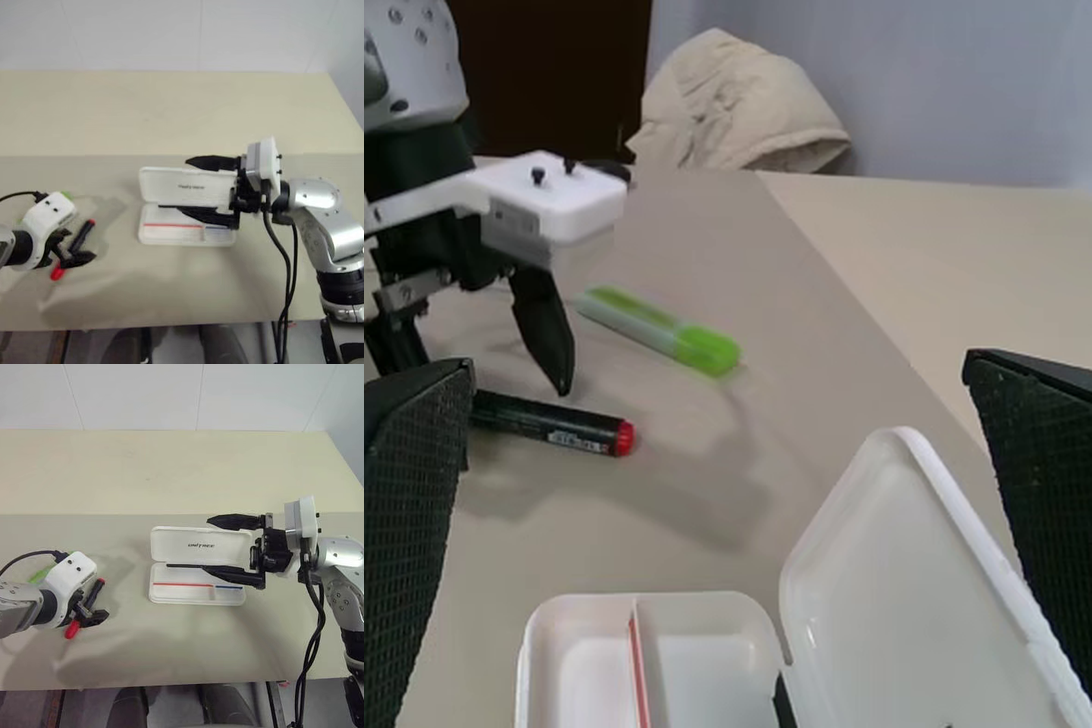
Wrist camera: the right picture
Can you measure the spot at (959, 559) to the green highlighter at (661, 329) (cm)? Estimated: 29.5 cm.
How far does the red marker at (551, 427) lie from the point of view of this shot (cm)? It's 35.9 cm away.
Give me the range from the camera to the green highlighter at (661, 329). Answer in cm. It's roughly 46.2 cm from the lens.
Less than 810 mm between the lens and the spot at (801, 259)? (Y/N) Y
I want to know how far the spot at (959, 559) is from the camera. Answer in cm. 19.6 cm, roughly.
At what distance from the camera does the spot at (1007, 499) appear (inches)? It's roughly 3.8 in from the lens.
